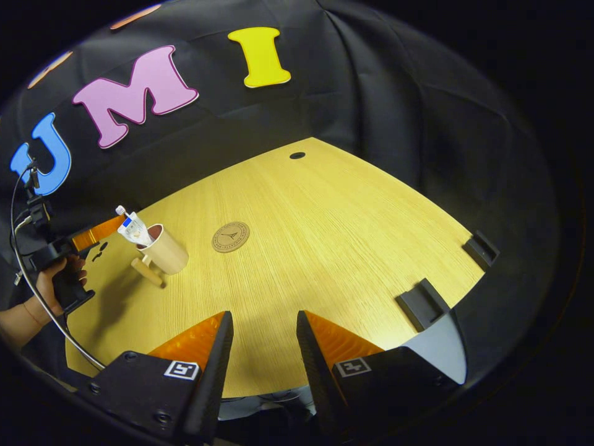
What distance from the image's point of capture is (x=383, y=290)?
264 millimetres

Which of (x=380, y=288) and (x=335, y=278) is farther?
(x=335, y=278)

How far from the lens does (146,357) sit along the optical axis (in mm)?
52

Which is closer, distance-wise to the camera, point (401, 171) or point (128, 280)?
point (128, 280)

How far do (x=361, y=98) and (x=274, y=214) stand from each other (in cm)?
64.4

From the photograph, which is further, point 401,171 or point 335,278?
point 401,171

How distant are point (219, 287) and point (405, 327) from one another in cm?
31.6

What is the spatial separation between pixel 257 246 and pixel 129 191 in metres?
0.59

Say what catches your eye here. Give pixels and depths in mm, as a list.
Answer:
- toothpaste (133, 227): 268 mm

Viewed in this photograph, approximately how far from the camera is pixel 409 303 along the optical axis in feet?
0.74

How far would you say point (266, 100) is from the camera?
555 mm

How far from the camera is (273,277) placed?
0.32 metres

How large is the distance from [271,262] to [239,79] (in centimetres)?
61.8

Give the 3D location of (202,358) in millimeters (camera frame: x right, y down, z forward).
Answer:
(-44, 79, 70)

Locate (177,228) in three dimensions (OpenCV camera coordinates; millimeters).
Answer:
(-324, 17, 474)

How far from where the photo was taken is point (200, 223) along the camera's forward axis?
47.3 centimetres

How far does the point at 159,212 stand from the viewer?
0.57 meters

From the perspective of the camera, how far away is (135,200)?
22.69 inches
